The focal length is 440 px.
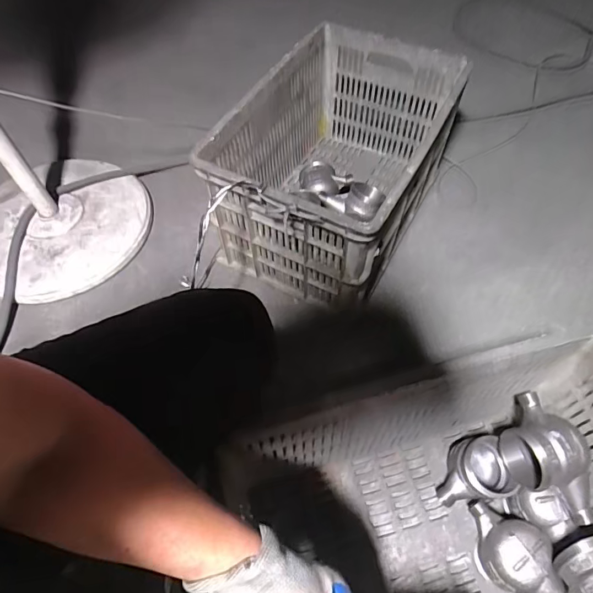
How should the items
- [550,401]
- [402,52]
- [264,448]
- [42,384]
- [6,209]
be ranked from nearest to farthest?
[42,384] < [264,448] < [550,401] < [402,52] < [6,209]

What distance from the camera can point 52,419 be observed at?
0.263 m

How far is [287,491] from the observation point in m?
0.662

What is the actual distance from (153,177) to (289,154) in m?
0.310

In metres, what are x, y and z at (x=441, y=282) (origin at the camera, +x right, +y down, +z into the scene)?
(0.278, -0.027, 0.847)

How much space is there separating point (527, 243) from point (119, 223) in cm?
80.8

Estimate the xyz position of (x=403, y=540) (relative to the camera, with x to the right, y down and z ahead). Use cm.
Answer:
(14.9, 34.1, 61.8)

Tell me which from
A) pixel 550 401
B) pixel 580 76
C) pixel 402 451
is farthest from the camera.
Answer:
pixel 580 76

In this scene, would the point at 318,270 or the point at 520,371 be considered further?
the point at 318,270

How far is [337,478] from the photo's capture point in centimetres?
66.0

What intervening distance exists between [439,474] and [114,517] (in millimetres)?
519

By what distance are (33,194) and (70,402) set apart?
0.748 metres

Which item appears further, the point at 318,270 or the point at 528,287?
the point at 528,287

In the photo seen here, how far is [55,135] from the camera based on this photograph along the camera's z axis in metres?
1.083

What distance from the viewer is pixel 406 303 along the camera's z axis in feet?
2.674

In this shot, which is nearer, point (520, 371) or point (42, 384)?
point (42, 384)

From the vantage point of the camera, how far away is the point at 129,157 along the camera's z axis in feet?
3.495

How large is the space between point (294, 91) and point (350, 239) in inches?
15.15

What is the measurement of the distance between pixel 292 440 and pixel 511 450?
292 mm

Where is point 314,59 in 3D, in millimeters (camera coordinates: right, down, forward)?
(35, -454, 845)

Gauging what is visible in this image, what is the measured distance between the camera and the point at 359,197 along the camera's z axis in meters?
0.830

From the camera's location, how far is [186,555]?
306mm

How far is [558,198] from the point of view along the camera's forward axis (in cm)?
89.7
